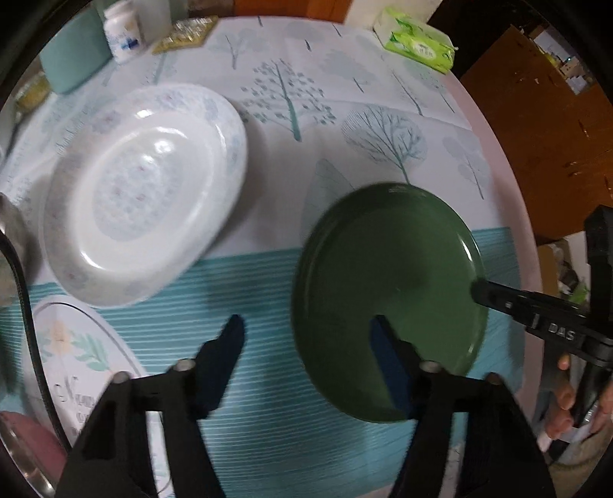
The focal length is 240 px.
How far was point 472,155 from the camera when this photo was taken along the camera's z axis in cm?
22.7

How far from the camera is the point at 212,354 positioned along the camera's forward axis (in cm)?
8.0

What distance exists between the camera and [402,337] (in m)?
0.16

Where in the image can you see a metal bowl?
(23, 451)

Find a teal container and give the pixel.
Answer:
[72, 57]

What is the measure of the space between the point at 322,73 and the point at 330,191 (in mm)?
156

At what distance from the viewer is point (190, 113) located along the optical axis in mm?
150

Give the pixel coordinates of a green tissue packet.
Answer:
[417,38]

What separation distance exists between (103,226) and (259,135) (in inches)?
5.70

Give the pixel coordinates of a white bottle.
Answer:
[122, 30]

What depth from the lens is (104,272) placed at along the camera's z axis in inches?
4.91

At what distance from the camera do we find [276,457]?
127 millimetres

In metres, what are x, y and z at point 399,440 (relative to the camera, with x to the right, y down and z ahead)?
(0.080, 0.154, 0.146)

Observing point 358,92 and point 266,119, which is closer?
point 266,119

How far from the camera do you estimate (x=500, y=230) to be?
212 millimetres

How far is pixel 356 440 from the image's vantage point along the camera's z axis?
0.14 meters

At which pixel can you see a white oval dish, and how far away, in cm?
[141,191], 14.1 cm

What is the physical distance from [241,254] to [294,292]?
4.4 cm

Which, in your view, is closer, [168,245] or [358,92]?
[168,245]

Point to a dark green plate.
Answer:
(387, 299)

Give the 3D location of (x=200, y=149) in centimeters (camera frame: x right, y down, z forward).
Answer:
(-8.2, -8.5, 15.6)

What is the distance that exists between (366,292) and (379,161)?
115mm

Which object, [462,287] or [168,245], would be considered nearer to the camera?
[168,245]
